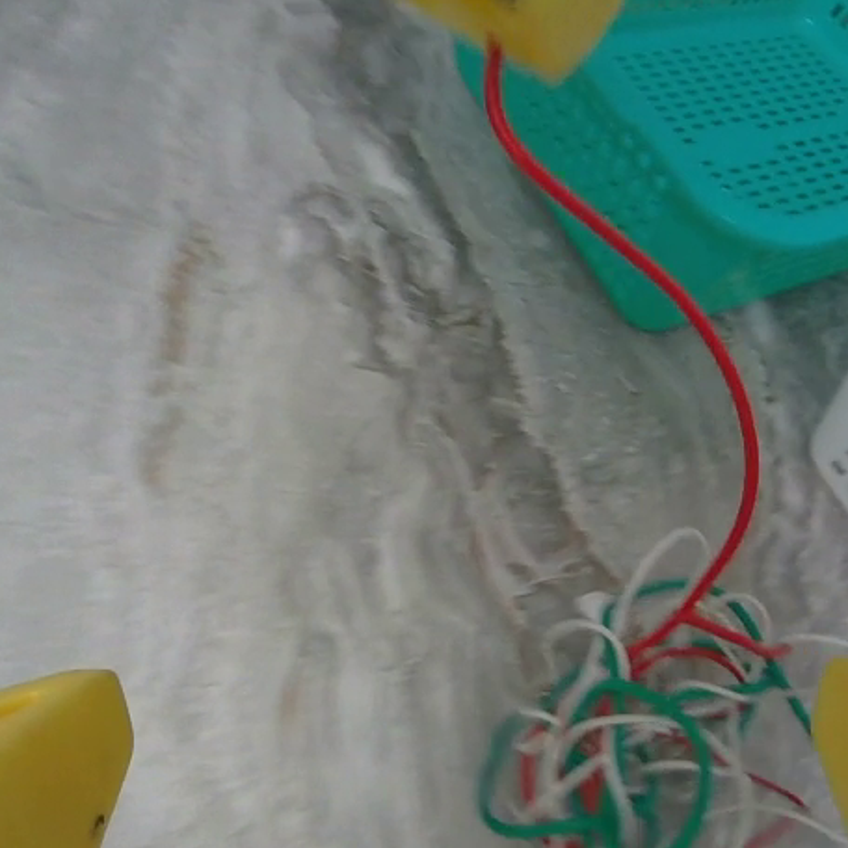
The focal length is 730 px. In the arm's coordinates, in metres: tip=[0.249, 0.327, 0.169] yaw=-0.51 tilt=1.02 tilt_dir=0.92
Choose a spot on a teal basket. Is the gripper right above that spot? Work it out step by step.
Teal basket: at (752, 125)
Going straight down, the gripper lands at: (364, 802)
Error right in the picture ≈ 0.204 m
Error up in the picture ≈ 0.354 m
Picture right, in the arm's axes = (cos(yaw), sin(yaw)) = (cos(-0.51), sin(-0.51)) = (0.873, -0.488)
Picture up, in the arm's axes = (-sin(yaw), cos(yaw)) = (0.488, 0.873)
Move = error right * picture right + error up * picture up = 0.204 * (0.873, -0.488) + 0.354 * (0.488, 0.873) = (0.351, 0.209) m
Target = tip + move = (0.249, 0.327) + (0.351, 0.209) = (0.600, 0.536) m
Length of the move = sqrt(0.351^2 + 0.209^2) = 0.409 m
Lined up (within 0.02 m)? 0.409 >= 0.02, so no
